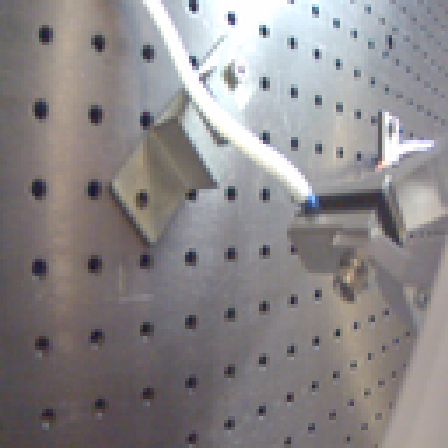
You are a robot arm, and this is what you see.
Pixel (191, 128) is 2.8 cm above the table.
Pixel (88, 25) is 0.0 cm above the table.
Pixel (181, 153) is 1.5 cm above the table.
